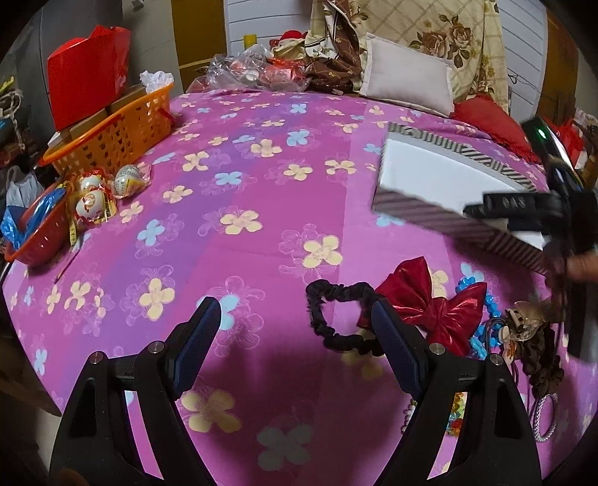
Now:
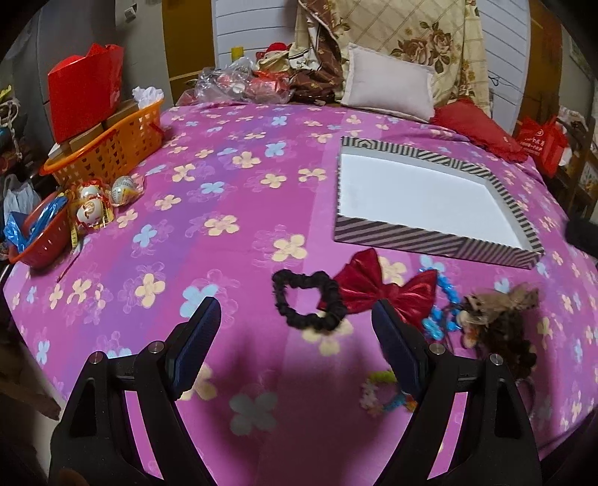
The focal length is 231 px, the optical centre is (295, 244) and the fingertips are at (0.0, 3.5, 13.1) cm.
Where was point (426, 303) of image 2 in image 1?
[472, 319]
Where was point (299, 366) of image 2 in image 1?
[337, 393]
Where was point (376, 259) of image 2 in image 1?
[426, 269]
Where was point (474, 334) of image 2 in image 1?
[513, 350]
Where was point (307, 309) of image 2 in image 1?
[346, 327]
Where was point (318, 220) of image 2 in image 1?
[352, 219]
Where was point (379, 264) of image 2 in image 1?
[429, 275]
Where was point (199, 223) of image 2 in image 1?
[214, 219]
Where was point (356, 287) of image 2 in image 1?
[402, 301]
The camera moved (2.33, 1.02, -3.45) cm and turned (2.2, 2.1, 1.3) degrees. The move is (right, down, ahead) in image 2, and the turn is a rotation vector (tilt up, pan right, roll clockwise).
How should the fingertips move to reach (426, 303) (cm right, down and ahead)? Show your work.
Same point in image 1: (472, 319)
Lens distortion: too large to triangulate
Depth ~ 17.1 cm
Right of the camera ~ 11.3 cm
Down from the camera ~ 5.1 cm
From the fingertips = (right, down, depth) - fingertips = (11.3, 5.1, 17.1) - (0.0, 3.5, 13.1) = (11.3, 1.6, 4.0) cm
Between the fingers? no
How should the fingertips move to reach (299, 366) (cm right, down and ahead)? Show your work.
Same point in image 1: (337, 393)
Lens distortion: too large to triangulate
Depth ~ 16.1 cm
Right of the camera ~ 0.3 cm
Down from the camera ~ 9.4 cm
From the fingertips = (right, down, depth) - fingertips = (0.3, 9.4, 16.1) - (0.0, 3.5, 13.1) = (0.3, 5.9, 3.0) cm
Between the fingers? no
